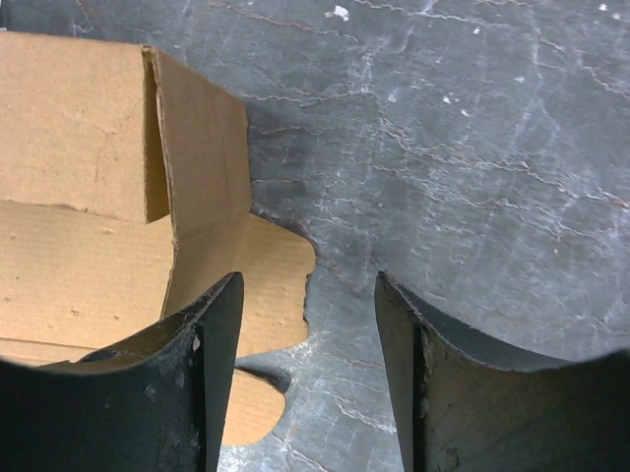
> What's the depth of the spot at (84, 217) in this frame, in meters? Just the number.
0.203
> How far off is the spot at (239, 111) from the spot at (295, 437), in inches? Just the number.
7.0
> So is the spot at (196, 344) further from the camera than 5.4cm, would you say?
yes
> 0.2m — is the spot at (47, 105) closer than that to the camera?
yes
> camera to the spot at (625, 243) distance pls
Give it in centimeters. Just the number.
18.8
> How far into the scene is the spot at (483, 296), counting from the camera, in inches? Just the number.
7.8
